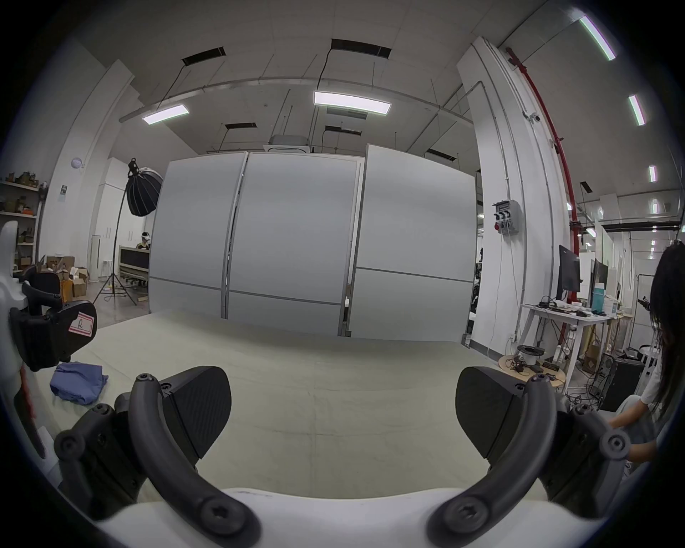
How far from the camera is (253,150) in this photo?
6.785m

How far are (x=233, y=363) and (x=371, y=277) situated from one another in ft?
3.899

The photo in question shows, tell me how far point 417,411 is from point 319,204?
1.504 m

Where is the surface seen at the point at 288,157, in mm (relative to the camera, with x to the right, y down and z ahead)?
(-467, -1008, 1523)

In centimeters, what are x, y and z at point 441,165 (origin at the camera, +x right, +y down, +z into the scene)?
(96.3, -106.5, 164.4)

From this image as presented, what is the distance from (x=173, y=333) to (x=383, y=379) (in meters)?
0.997

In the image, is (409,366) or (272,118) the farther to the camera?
(272,118)

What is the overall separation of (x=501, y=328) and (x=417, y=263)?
4.680ft

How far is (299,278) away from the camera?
1.569 m

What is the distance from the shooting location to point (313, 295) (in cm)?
158.3

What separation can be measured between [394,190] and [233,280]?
1551mm

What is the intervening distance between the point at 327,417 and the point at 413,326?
134.9cm

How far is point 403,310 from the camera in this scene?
1.640 m

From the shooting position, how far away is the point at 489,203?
2.188m

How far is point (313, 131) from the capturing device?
19.086 ft

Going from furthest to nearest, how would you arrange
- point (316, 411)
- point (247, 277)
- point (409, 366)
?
1. point (247, 277)
2. point (409, 366)
3. point (316, 411)

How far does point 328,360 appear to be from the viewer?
2.768 ft

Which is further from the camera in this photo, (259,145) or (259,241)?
(259,145)

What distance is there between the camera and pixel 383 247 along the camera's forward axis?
5.268 feet

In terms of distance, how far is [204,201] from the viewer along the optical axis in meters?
1.463

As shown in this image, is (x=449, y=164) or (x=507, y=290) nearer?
(x=507, y=290)

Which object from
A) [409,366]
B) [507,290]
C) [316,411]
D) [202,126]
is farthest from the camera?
[202,126]

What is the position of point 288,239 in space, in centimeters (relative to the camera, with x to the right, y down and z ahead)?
(-42.6, -28.0, 155.2)
